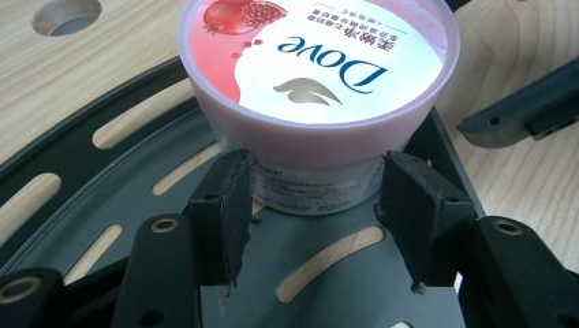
Question: I'd like the distance from the camera to the dark slotted metal plate seen at (129, 157). (in millimetres)
Answer: 154 millimetres

Question: Going by depth from the camera, is the tub seen at (317, 88) the nearer one relative to the surface at (23, 19)? Yes or no?
Answer: yes

Question: Guess how far the surface at (505, 92) is from the lens. (in millimetres)
Answer: 182 millimetres

Question: Quick one: depth of the surface at (403, 309)? (in millimetres)
Answer: 120 millimetres

Question: Out of the surface at (227, 85) and the surface at (299, 194), which is closer in?
Answer: the surface at (227, 85)

Question: Judging from the image, how far is the dark slotted metal plate seen at (129, 157) from the tub seen at (317, 88)? (in millimetres)
Answer: 115 millimetres

Question: Is the surface at (124, 119) more distant from the camera than 300 millimetres? Yes or no?
Answer: no

Question: Tell me the distance from the camera to the surface at (276, 21). (in millimetres)
Answer: 103 millimetres

